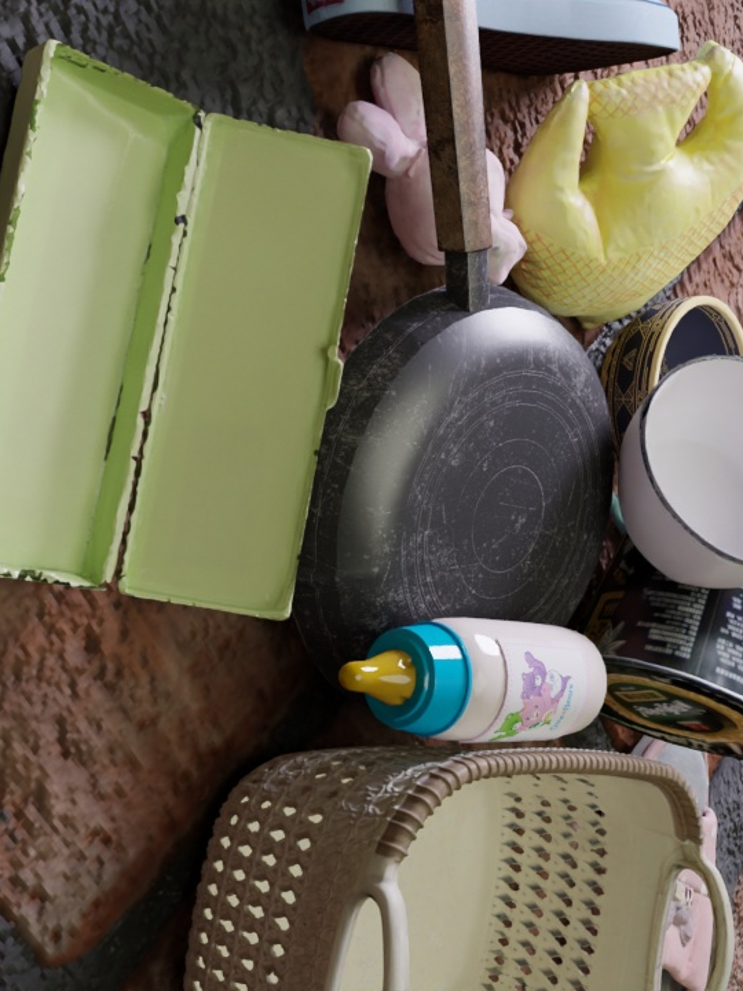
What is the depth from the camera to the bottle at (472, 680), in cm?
52.1
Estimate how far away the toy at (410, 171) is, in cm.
57.9
